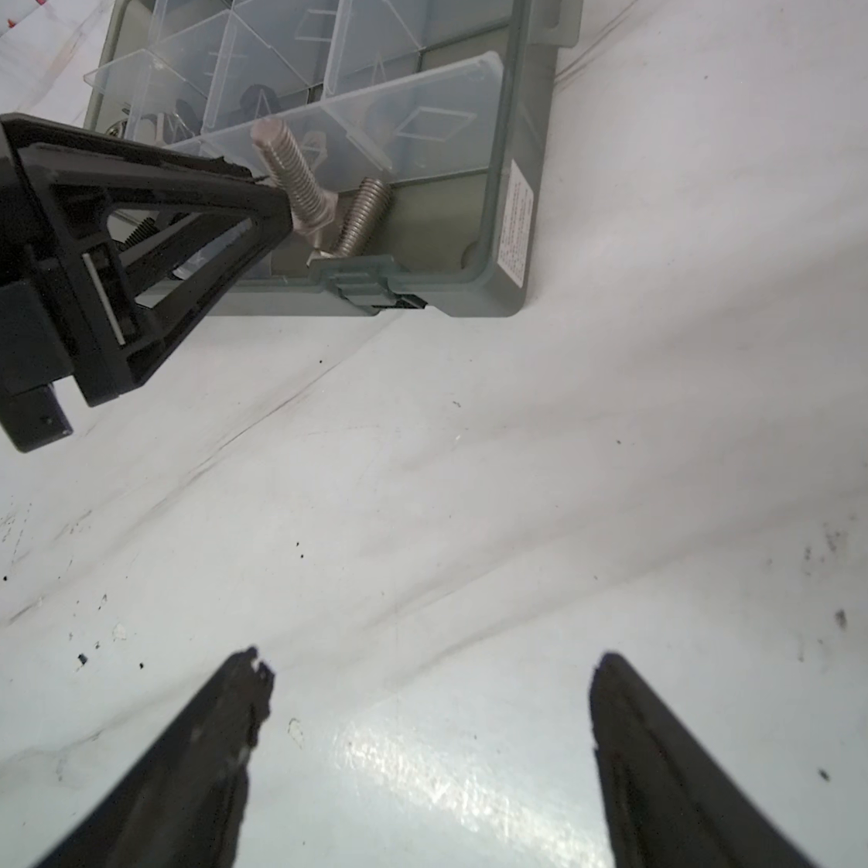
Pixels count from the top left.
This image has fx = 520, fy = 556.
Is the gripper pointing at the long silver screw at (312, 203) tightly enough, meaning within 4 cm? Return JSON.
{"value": false}
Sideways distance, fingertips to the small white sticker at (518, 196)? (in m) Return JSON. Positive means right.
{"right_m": 0.036}
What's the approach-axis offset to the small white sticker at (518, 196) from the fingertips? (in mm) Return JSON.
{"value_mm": 123}
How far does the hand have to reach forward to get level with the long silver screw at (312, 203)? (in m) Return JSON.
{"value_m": 0.170}
